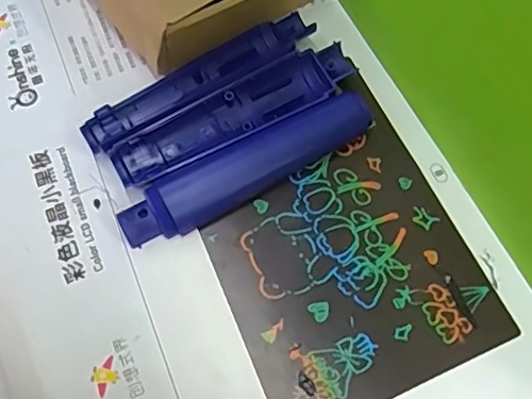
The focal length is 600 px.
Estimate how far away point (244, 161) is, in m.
0.371
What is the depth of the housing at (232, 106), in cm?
39.0
